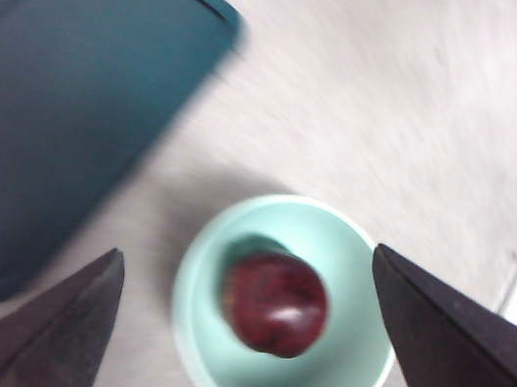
measured depth of the bowl at pixel [346, 245]: 10.6 inches
the bowl at pixel [346, 245] ↔ the plum at pixel [274, 304] distance: 2.4 inches
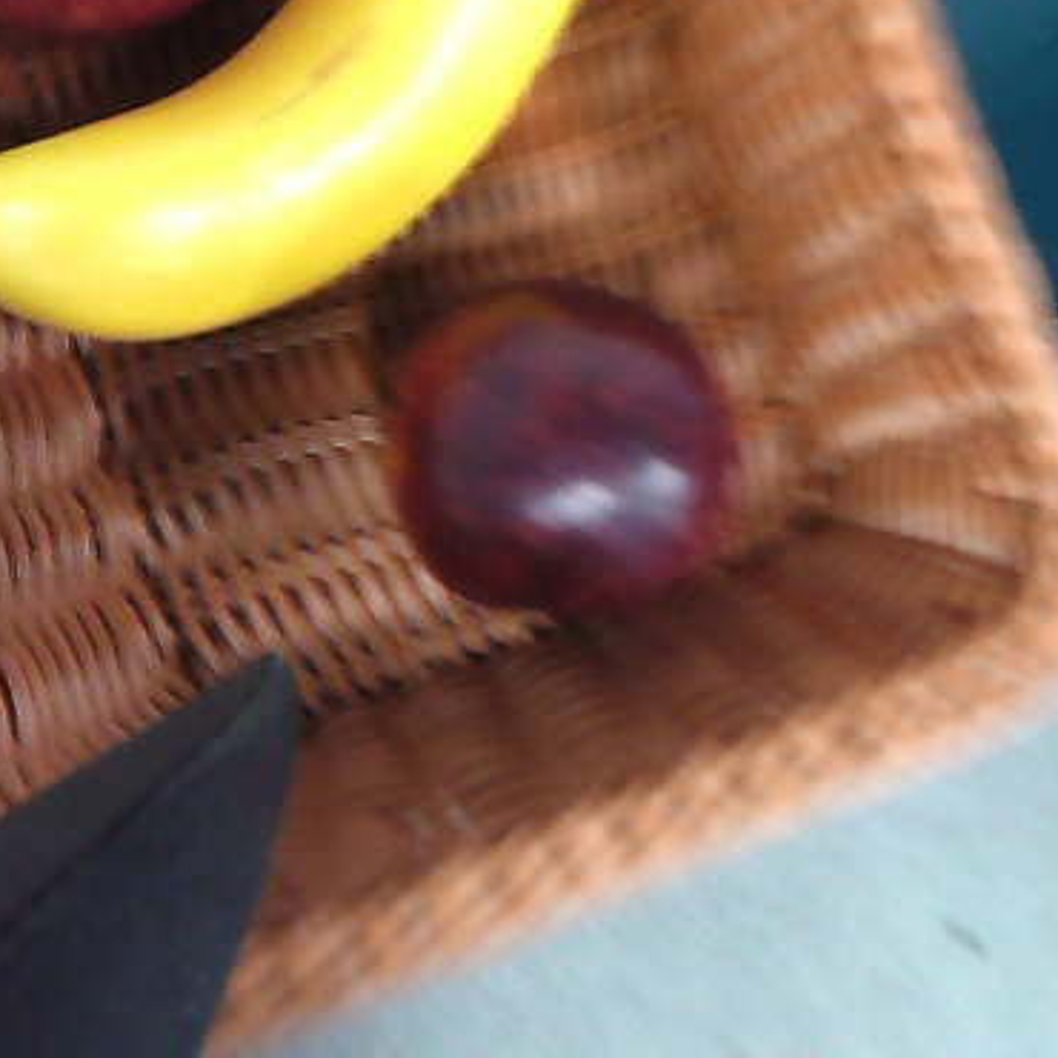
measured depth of the glossy round plum at pixel [561, 447]: 7.9 inches
the woven wicker basket at pixel [902, 258] ↔ the yellow banana at pixel [333, 61] distance: 4.2 inches
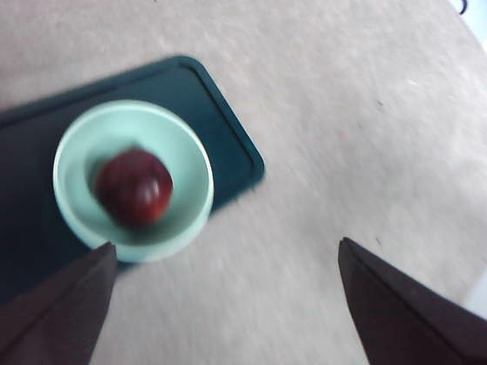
measured depth of the plum at pixel [135, 188]: 11.8 inches
